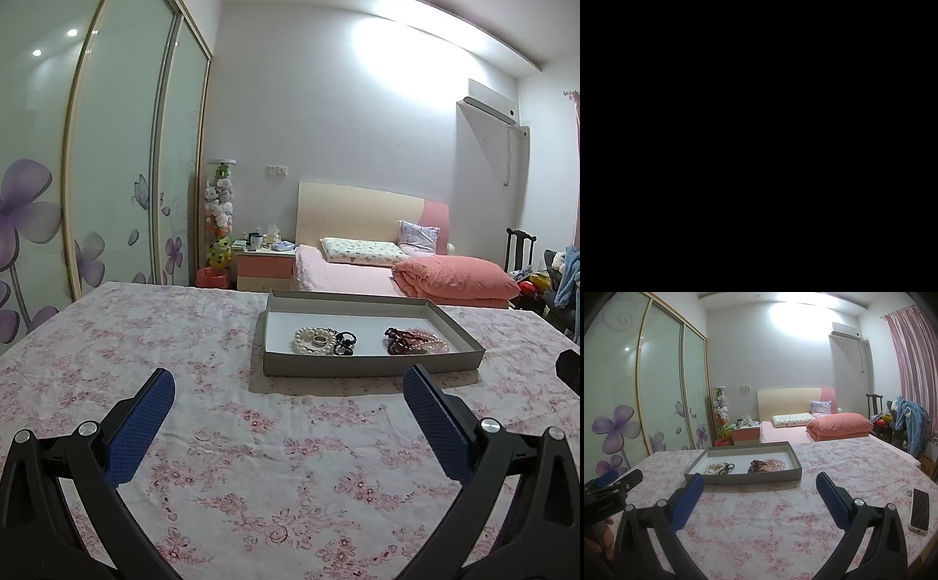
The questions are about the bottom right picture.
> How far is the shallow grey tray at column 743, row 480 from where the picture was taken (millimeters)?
331 millimeters
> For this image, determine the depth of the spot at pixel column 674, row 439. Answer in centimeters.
132.5 centimeters
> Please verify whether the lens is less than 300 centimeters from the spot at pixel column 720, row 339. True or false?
True
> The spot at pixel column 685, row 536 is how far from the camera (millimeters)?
172 millimeters
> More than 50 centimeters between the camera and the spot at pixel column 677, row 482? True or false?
False
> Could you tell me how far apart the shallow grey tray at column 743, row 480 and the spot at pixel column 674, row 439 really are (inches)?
53.6 inches
